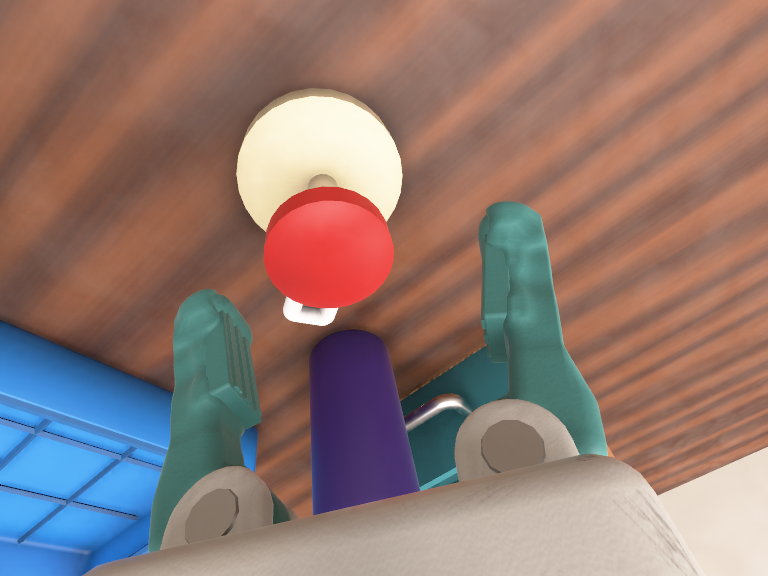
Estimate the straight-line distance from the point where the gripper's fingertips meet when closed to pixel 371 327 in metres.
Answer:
0.208

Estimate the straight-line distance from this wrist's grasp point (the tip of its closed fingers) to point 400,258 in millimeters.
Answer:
169

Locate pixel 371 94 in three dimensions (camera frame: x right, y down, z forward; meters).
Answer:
(-0.007, -0.104, 0.220)

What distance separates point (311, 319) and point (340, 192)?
0.201 feet

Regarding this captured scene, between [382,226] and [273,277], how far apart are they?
48 millimetres

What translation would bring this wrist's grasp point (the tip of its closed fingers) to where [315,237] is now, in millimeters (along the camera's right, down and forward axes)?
(-17, -15, 29)

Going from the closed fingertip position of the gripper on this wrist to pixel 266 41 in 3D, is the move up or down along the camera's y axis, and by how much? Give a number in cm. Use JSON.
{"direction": "up", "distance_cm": 11.5}

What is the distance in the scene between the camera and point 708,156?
0.279 metres

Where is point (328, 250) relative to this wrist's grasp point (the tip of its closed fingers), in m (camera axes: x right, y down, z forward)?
(-0.013, -0.010, 0.034)

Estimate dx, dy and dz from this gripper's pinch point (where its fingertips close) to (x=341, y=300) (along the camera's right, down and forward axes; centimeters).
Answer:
(-1.0, 0.9, 5.0)

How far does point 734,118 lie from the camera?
0.866 ft

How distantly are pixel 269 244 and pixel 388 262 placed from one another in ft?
0.156

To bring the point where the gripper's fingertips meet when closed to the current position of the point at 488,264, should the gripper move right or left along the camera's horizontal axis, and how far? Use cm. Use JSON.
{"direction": "right", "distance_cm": 3.3}

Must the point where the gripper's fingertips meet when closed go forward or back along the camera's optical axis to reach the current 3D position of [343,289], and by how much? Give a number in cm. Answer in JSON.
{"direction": "forward", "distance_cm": 4.6}

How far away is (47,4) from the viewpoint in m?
0.177

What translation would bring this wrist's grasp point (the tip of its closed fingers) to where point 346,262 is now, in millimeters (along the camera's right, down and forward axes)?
(-7, -6, 38)

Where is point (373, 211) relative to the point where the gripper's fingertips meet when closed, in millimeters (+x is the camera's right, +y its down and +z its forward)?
(4, -26, 35)

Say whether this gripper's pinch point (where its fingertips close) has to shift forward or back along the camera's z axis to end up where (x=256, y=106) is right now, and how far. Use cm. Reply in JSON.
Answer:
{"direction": "forward", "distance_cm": 9.2}

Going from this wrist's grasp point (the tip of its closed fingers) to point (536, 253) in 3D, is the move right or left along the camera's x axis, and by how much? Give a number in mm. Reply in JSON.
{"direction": "right", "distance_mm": 44}

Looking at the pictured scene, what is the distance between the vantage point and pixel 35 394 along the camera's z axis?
25.5 cm
